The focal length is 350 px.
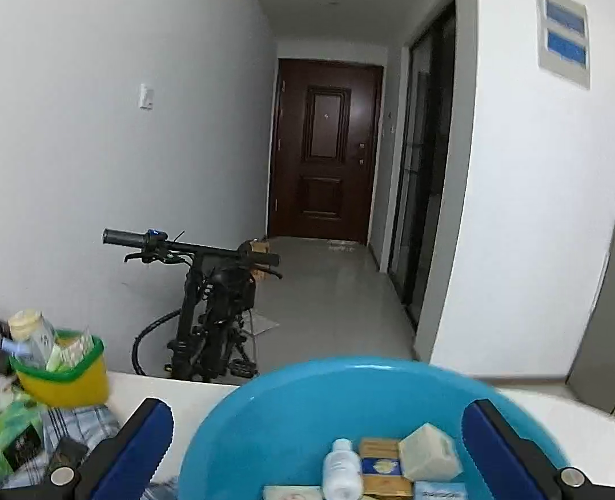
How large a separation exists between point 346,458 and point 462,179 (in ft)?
4.562

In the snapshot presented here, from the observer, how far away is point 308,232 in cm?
429.4

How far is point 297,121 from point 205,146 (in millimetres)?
2316

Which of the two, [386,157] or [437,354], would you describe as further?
[386,157]

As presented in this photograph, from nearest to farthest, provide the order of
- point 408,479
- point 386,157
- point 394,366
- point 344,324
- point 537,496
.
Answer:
1. point 537,496
2. point 408,479
3. point 394,366
4. point 344,324
5. point 386,157

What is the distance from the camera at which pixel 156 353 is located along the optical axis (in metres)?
1.352

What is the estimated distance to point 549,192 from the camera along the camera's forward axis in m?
1.342

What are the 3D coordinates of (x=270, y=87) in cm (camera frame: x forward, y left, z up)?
(356.9, 41.0, 179.9)

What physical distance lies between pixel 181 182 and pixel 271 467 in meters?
1.494

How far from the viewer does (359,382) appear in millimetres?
378

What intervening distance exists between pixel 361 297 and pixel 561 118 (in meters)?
1.961

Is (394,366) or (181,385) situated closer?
(394,366)

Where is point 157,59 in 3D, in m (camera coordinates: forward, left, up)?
(1.140, 0.578, 0.765)

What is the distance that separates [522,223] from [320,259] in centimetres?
236.3

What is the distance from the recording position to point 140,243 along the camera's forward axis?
74.1cm

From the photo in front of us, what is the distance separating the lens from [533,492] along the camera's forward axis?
0.055 metres

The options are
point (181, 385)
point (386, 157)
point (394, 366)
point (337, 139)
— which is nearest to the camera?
point (394, 366)

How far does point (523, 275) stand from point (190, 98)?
71.79 inches

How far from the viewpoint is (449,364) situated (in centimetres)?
162.7

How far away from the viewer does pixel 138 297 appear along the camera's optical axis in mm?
1219

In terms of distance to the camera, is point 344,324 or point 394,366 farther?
point 344,324

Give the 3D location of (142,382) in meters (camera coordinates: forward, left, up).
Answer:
(0.462, 0.253, -0.192)

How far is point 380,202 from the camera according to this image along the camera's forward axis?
3672mm
